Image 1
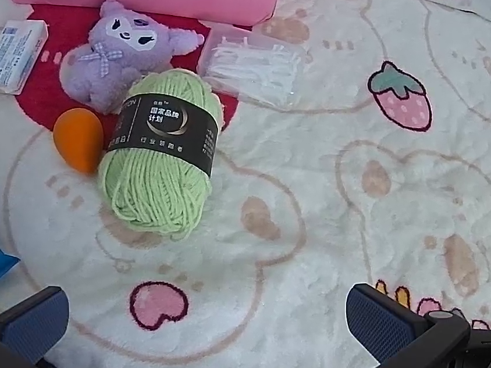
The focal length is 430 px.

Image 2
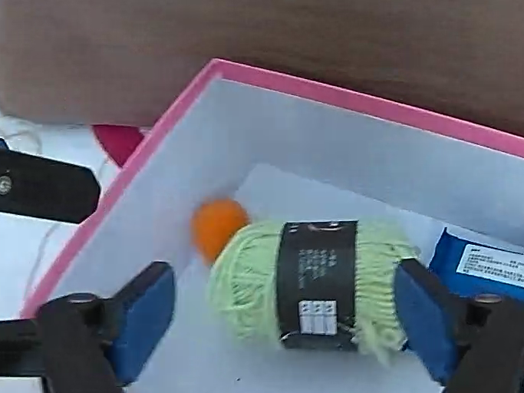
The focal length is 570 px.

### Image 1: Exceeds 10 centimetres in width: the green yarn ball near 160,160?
nope

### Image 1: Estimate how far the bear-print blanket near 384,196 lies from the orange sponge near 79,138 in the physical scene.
Best guess: 24.5 centimetres.

